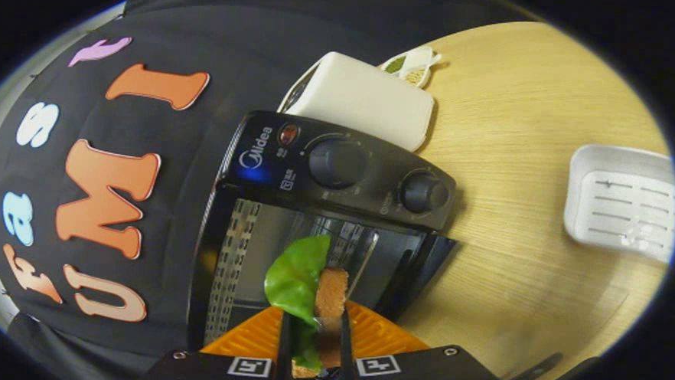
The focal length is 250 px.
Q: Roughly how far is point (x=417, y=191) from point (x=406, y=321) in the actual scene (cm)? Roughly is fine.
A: 15
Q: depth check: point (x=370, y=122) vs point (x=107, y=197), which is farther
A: point (x=107, y=197)
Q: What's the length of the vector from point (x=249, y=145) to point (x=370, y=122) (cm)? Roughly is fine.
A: 16
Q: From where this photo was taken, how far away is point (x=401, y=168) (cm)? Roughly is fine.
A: 17
